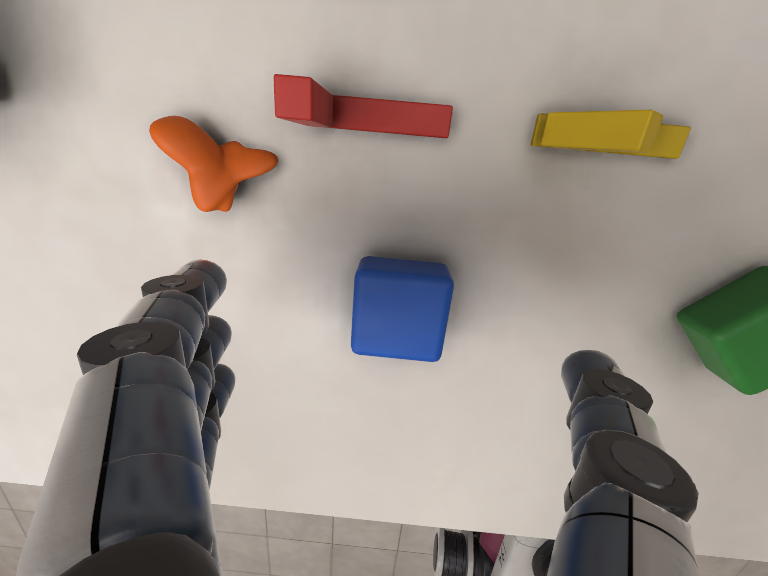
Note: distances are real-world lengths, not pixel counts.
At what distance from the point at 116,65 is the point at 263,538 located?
191.2cm

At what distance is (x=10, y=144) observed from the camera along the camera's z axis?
173 millimetres

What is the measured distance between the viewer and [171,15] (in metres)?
0.15

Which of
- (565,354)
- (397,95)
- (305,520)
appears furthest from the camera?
(305,520)

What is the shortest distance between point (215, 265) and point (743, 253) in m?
0.26

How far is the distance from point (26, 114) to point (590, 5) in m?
0.27

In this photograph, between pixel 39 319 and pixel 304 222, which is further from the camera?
pixel 39 319

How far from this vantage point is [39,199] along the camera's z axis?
0.601 feet

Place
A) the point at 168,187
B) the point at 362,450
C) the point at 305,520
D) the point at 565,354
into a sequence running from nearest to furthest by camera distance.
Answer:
the point at 168,187 < the point at 565,354 < the point at 362,450 < the point at 305,520

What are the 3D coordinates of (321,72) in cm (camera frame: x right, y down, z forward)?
(-2.9, -10.0, 15.4)

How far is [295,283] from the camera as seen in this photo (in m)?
0.20

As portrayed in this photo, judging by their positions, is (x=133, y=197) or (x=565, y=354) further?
(x=565, y=354)

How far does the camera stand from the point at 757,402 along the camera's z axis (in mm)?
212

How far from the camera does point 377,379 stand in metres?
0.22

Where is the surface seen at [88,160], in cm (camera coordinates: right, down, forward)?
(-15.6, -6.7, 17.4)

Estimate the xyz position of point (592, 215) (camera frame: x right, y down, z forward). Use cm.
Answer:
(10.9, -3.8, 17.2)

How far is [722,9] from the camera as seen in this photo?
5.43 inches

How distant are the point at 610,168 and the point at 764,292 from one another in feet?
0.32

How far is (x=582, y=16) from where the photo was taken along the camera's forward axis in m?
0.14

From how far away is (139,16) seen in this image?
0.488 feet

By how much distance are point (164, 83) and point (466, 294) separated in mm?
188

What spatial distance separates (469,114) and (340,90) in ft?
0.20

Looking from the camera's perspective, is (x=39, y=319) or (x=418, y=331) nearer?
(x=418, y=331)
